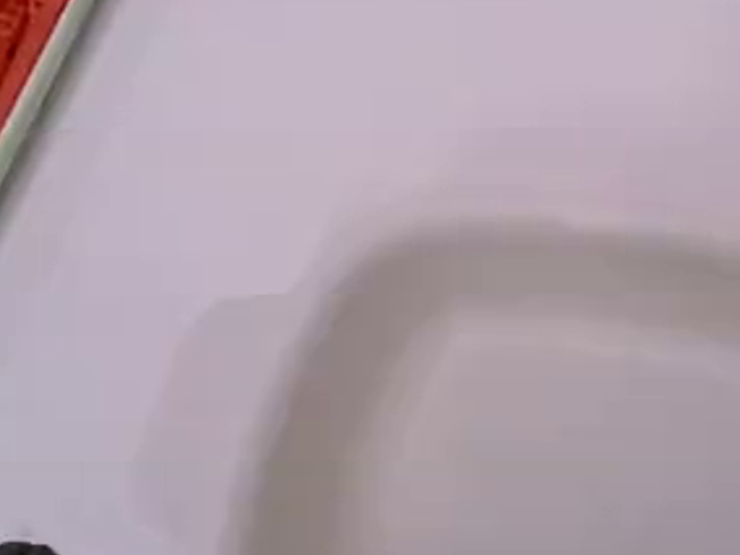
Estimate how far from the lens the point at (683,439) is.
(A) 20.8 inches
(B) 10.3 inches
(B)
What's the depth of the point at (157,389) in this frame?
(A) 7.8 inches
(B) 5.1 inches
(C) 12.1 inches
(C)
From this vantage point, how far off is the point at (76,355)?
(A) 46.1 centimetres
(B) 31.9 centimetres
(B)
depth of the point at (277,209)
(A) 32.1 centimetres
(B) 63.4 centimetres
(A)
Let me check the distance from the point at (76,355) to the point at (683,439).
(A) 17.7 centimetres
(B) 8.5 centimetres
(A)
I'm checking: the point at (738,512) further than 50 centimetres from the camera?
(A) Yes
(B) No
(B)
